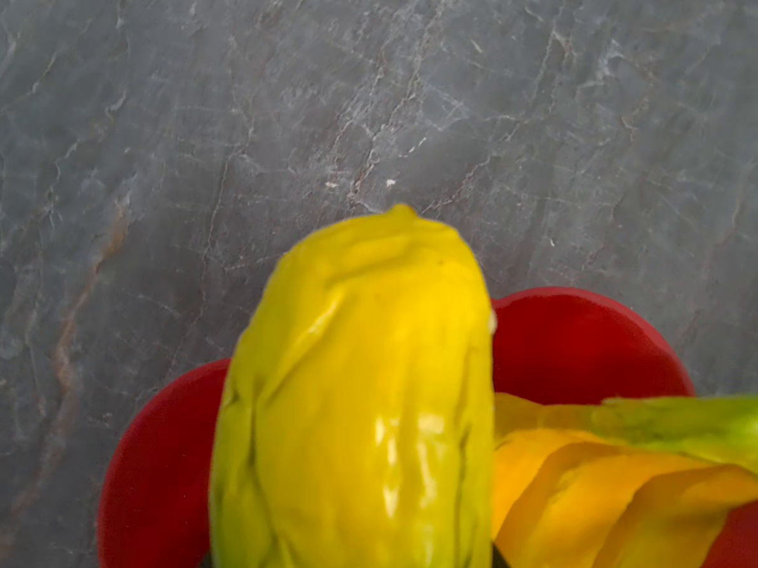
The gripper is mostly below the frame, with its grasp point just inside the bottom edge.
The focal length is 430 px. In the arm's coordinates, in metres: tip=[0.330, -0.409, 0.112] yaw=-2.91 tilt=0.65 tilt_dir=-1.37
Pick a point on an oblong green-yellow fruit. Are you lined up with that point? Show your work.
Oblong green-yellow fruit: pixel (358, 453)
Spot straight below the gripper: (341, 555)
Offset right in the picture ~ 0.001 m
Offset up in the picture ~ 0.025 m
Picture right, in the arm's axes = (cos(yaw), sin(yaw)) = (cos(-2.91), sin(-2.91)) = (-0.973, -0.230)
Picture up, in the arm's axes = (-sin(yaw), cos(yaw)) = (0.230, -0.973)
Move = offset right * picture right + offset up * picture up = 0.001 * (-0.973, -0.230) + 0.025 * (0.230, -0.973) = (0.005, -0.025) m
Goal = tip + move = (0.330, -0.409) + (0.005, -0.025) = (0.335, -0.434) m
Distance to move = sqrt(0.005**2 + (-0.025)**2) = 0.025 m
Lined up (within 0.02 m)? 0.025 >= 0.02, so no
